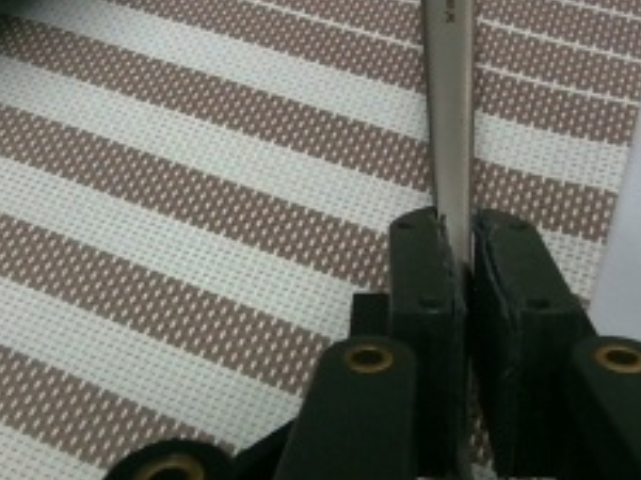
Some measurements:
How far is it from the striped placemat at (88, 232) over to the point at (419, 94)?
73 millimetres
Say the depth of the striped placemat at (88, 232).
127 millimetres
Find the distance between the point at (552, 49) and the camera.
132 millimetres
